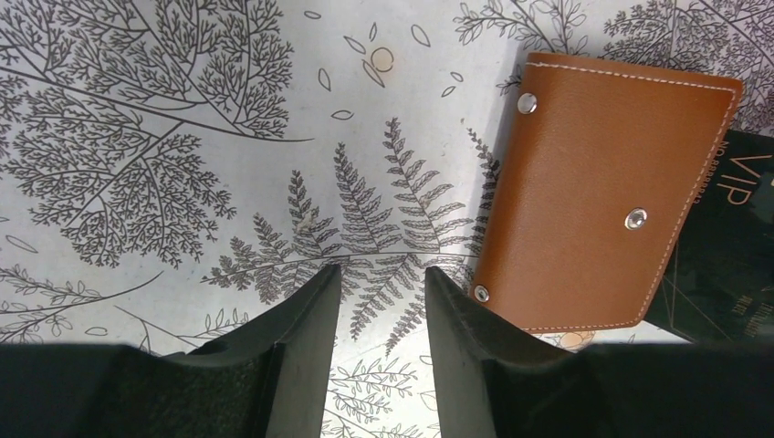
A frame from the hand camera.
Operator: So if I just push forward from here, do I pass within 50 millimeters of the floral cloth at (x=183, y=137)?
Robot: No
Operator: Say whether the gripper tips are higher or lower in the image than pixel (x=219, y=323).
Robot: Higher
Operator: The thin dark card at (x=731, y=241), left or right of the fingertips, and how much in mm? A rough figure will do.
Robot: Right by 131 millimeters
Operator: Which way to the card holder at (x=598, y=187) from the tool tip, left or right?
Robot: Right
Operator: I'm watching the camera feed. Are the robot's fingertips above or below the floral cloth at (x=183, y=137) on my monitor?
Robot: Below
